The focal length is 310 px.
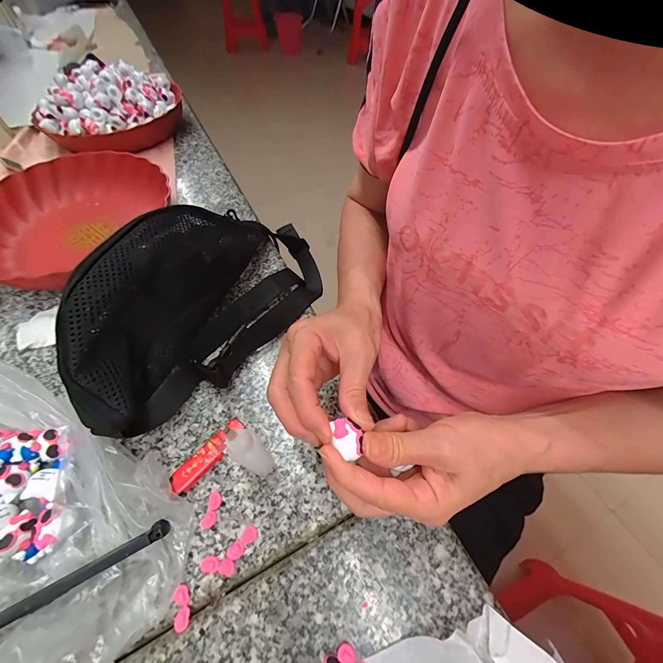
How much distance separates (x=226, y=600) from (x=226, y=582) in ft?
0.034

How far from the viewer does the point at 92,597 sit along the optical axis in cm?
20.7

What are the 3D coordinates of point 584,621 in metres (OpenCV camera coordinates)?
(0.613, 0.704, 0.743)

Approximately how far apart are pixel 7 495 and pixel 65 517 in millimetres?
59

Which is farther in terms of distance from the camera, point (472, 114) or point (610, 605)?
point (610, 605)

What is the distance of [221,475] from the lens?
258 millimetres

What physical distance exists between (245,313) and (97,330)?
138mm

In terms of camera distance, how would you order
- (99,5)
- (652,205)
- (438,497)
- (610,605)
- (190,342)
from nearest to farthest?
1. (652,205)
2. (438,497)
3. (190,342)
4. (610,605)
5. (99,5)

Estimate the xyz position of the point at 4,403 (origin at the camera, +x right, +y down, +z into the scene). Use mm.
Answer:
(-287, 63, 268)

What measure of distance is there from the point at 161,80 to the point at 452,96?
0.673 m

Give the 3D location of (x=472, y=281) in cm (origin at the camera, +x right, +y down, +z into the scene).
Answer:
(9.8, -3.5, 21.3)

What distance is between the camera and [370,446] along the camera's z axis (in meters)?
0.186

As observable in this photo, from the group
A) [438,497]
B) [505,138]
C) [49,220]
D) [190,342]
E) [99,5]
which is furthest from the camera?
[99,5]

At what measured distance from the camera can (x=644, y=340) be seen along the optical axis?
15.5 centimetres

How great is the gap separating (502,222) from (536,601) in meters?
0.821

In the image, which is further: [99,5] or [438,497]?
[99,5]

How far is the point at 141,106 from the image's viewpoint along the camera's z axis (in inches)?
20.26

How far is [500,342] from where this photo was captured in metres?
0.226

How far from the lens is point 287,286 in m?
0.364

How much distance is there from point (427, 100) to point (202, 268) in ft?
0.782

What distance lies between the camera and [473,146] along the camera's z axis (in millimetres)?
177

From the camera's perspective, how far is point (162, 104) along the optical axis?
0.547 metres

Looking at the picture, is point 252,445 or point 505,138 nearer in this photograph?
point 505,138
